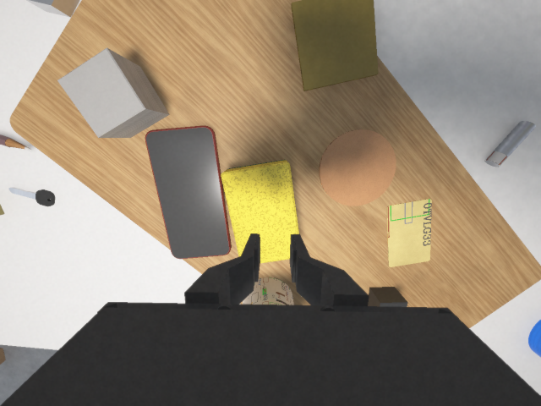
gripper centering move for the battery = 25.4 centimeters to the right, then 6.4 centimeters up
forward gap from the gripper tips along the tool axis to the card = 13.6 centimeters
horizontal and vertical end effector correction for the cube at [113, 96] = 13.5 centimeters to the left, then 10.2 centimeters up
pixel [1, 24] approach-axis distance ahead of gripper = 11.7 centimeters
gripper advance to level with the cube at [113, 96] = 7.2 centimeters
